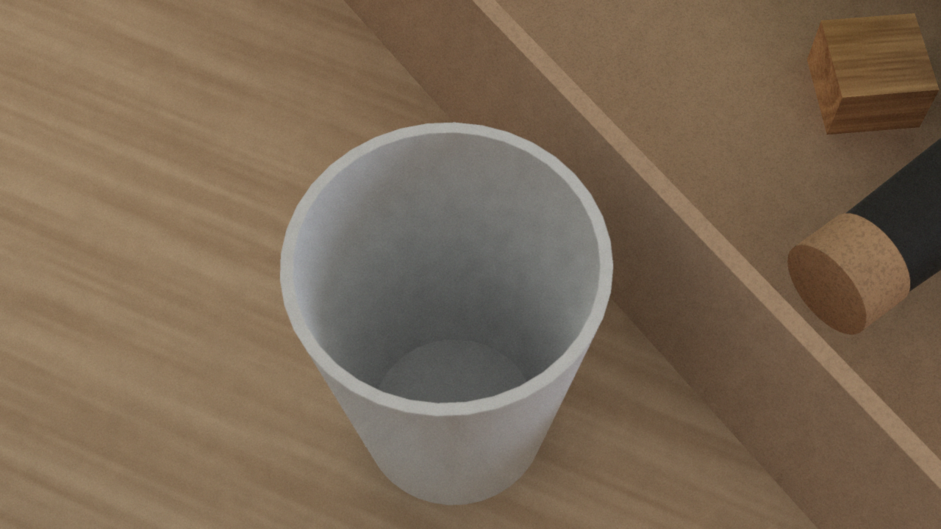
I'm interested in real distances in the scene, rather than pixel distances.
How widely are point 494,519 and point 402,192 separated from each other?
0.10m

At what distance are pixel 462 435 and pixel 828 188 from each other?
0.602ft

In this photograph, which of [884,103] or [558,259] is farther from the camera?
[884,103]

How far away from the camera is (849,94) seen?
416mm

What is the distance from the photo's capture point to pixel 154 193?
42.9 centimetres

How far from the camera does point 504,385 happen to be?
391 mm

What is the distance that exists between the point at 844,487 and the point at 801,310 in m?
0.07

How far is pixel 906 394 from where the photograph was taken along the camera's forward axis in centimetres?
39.0

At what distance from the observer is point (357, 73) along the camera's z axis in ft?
1.48

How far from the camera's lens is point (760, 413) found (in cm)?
36.3

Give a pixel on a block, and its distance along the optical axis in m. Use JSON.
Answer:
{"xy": [872, 73], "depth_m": 0.420}

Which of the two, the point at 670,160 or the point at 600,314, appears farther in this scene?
the point at 670,160

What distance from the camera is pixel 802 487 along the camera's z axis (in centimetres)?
36.7

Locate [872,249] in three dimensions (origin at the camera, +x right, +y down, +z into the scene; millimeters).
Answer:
(110, -4, 354)

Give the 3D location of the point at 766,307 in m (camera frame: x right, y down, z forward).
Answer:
(0.074, 0.011, 0.324)

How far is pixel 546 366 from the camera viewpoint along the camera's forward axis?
0.37 m

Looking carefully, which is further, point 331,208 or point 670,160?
point 670,160
